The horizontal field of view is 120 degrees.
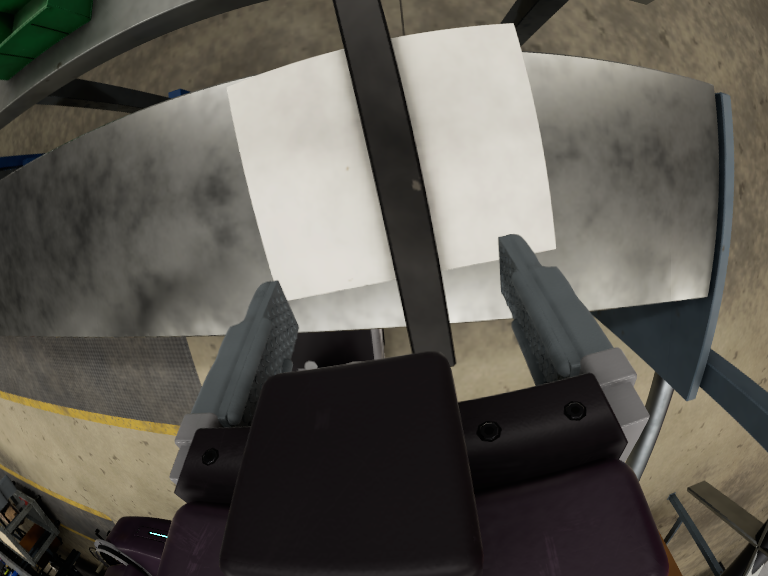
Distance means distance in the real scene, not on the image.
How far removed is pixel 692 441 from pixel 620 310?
235.7 cm

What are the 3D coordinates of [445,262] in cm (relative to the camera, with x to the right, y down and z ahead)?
(4.1, -1.7, 24.2)

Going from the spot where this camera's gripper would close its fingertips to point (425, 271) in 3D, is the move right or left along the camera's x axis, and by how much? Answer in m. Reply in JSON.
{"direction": "right", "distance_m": 0.024}

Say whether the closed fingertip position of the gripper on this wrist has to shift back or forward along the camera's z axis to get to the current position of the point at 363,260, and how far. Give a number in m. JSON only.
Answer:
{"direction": "forward", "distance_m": 0.086}

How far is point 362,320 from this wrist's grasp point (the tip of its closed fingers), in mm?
202

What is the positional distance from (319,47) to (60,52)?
111.3cm

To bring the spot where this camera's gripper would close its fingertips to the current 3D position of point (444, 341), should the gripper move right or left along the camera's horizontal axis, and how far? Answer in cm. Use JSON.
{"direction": "right", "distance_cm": 3.9}

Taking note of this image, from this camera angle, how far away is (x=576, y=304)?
3.94 inches

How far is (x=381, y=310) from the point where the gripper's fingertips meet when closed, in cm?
19.5

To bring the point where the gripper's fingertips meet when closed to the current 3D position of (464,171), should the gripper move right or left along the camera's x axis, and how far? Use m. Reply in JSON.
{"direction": "right", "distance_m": 0.048}

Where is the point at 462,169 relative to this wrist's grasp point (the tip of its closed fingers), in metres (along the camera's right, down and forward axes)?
(0.047, -0.075, 0.064)

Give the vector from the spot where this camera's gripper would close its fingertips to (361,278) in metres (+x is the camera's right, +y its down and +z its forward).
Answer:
(-0.019, -0.005, 0.090)

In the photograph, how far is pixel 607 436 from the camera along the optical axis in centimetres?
5.5

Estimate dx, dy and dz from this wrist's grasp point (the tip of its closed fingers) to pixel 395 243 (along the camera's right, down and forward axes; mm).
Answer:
(4, -27, 73)

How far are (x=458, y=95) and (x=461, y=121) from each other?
1.7 cm

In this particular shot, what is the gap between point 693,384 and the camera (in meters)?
0.356

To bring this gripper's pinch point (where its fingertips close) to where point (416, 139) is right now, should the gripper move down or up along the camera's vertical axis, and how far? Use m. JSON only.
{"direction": "up", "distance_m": 0.093}

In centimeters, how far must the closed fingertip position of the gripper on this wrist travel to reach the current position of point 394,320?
19.9

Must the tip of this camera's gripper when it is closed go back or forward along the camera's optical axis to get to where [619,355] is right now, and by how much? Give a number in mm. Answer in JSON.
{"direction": "back", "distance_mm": 80}

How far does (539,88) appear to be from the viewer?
10.95 inches
